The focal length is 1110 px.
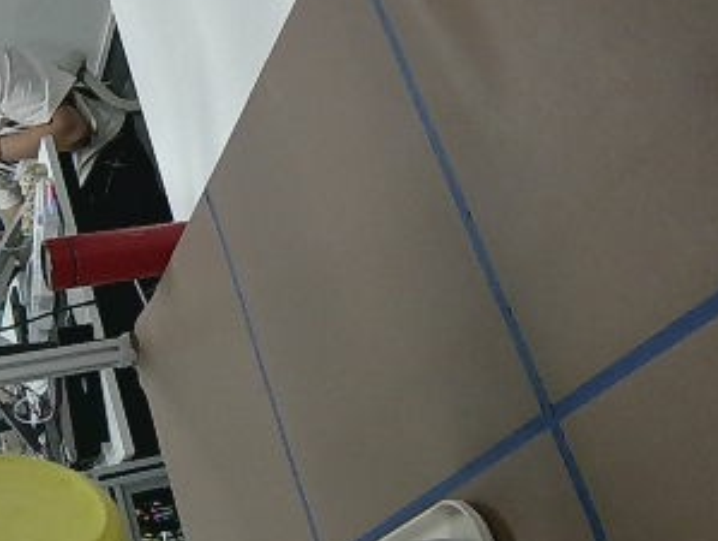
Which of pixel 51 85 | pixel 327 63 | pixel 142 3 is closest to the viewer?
pixel 327 63

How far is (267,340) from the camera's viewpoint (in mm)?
1052

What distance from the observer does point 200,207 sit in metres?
1.17

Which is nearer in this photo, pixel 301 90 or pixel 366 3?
pixel 366 3

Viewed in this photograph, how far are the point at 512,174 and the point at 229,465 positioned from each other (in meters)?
0.63

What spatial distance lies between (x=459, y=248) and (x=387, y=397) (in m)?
0.17

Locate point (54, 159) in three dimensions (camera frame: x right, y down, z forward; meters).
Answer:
(-0.632, -0.229, 2.252)

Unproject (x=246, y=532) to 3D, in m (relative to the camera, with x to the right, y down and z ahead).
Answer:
(-0.121, 0.279, 1.180)

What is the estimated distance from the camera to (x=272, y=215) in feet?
3.29

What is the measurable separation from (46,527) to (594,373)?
0.43 m

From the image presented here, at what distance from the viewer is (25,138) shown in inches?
100.28

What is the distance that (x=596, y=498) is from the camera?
65.2 cm

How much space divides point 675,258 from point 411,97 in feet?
0.84

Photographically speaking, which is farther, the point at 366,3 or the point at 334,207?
the point at 334,207

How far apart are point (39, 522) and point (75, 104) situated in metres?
2.44

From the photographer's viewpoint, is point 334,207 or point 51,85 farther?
point 51,85

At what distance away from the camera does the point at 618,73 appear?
584 mm

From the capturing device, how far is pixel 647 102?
1.870 feet

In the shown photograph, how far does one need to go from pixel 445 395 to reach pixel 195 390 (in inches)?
21.19

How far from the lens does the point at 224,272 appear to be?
1.13 meters

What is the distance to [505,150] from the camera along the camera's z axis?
26.73 inches

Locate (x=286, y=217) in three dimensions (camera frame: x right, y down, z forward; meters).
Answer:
(-0.064, -0.047, 0.973)

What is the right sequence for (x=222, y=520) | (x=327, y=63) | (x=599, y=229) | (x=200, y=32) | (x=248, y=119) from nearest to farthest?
(x=599, y=229) < (x=327, y=63) < (x=248, y=119) < (x=222, y=520) < (x=200, y=32)
